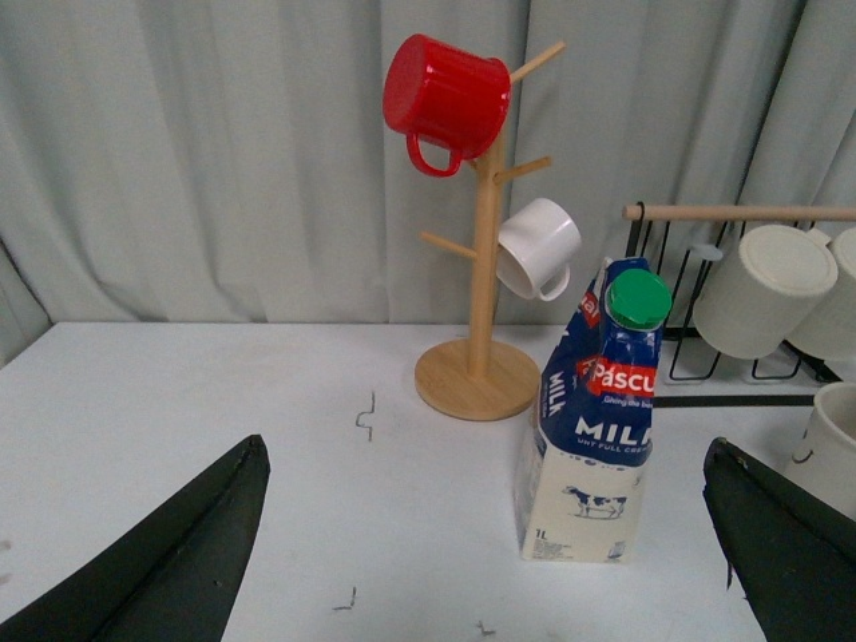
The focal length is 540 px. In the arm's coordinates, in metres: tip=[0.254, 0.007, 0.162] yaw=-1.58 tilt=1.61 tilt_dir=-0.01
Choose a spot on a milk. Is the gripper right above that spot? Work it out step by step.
Milk: at (595, 427)
Going straight down, the gripper lands: below the picture
Offset right in the picture ~ 0.088 m
Offset up in the picture ~ 0.157 m
Picture right, in the arm's axes = (cos(yaw), sin(yaw)) = (cos(-1.58), sin(-1.58)) = (-0.009, -1.000)
Picture up, in the arm's axes = (-sin(yaw), cos(yaw)) = (1.000, -0.009)
Move = offset right * picture right + offset up * picture up = 0.088 * (-0.009, -1.000) + 0.157 * (1.000, -0.009) = (0.156, -0.089) m
New position = tip + move = (0.254, 0.007) + (0.156, -0.089) = (0.410, -0.082) m
Distance to move = sqrt(0.156**2 + (-0.089)**2) = 0.180 m
Lined up (within 0.02 m)? 0.180 >= 0.02, so no
